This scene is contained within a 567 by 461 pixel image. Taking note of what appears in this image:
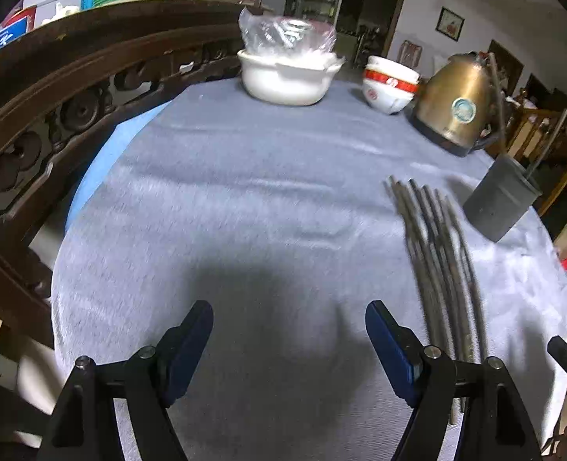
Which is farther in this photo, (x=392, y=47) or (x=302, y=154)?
(x=392, y=47)

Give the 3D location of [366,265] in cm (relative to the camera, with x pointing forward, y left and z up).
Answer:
(18.2, -6.6, -2.7)

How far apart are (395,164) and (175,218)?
0.909 ft

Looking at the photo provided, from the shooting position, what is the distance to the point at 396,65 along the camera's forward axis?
364mm

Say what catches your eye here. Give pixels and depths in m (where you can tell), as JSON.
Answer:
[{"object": "grey tablecloth", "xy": [249, 190], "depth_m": 0.216}, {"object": "carved wooden rail", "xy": [52, 108]}, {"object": "dark grey utensil holder", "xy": [502, 200]}, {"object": "gold kettle", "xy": [457, 104], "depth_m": 0.319}]

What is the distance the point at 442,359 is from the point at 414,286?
0.408 ft

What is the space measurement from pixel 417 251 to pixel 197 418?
0.712ft

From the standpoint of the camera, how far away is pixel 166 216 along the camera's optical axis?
18.5cm

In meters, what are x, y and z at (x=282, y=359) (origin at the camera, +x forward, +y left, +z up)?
(0.129, 0.001, -0.077)

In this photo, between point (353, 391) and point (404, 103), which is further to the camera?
point (404, 103)

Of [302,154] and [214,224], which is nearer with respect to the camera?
[214,224]

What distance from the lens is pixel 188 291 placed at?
0.486ft

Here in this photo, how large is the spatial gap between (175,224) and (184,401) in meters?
0.132

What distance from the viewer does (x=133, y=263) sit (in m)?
0.153

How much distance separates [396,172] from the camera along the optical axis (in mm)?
282

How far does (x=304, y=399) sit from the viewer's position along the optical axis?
0.376ft

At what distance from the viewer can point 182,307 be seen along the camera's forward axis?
14.1 cm

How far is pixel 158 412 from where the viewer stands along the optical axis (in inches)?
1.72
